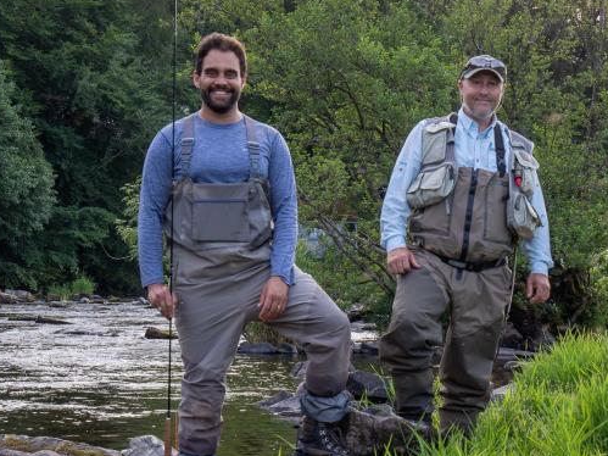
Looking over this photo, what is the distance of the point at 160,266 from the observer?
451cm

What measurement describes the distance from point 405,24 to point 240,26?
7.37ft

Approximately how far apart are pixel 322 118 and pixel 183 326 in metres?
9.48

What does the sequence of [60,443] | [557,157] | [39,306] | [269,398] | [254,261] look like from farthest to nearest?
[39,306] > [557,157] > [269,398] > [60,443] > [254,261]

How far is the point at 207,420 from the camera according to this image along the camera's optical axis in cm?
447

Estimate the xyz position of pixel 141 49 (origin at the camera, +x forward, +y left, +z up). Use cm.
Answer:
(4317, 654, 720)

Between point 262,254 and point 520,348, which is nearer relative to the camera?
point 262,254

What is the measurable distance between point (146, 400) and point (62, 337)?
733 cm

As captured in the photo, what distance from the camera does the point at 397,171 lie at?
540 cm

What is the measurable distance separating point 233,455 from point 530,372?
2316mm

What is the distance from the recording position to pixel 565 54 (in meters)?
13.9

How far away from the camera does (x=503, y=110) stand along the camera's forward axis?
1382 cm

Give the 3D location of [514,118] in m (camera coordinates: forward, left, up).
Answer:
(13.75, -2.70, 1.40)

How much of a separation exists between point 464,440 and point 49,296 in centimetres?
2791

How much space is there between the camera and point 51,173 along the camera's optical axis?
3545 cm

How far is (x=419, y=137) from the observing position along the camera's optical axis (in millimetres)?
5367

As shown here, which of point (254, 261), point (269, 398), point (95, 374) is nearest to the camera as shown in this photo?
point (254, 261)

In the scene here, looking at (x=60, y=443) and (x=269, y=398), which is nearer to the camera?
(x=60, y=443)

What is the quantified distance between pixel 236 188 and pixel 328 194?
836cm

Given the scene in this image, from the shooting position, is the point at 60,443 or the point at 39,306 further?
the point at 39,306

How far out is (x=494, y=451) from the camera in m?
4.73

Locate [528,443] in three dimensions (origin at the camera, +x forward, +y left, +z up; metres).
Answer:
(4.98, -1.04, -1.00)

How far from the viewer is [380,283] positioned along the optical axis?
13.3m
